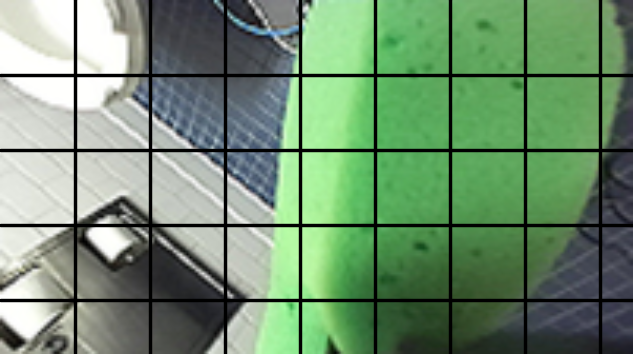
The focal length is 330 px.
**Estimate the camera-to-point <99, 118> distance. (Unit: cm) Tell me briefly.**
Estimated at 108.7 centimetres.

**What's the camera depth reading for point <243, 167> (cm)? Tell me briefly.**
Maybe 109.2 centimetres.

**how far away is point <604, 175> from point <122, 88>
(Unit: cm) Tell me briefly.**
Roughly 87.8 centimetres.

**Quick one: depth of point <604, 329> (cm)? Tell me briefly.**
73.1 centimetres.

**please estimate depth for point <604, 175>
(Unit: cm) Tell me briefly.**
It's 59.4 centimetres away.

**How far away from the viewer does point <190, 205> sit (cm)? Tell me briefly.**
Approximately 101.5 centimetres.

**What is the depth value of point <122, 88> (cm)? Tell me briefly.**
Its depth is about 57.2 centimetres.

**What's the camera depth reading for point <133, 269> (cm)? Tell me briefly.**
It's 83.8 centimetres away.

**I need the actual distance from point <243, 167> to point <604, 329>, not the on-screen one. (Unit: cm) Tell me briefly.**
My estimate is 102.3 centimetres.

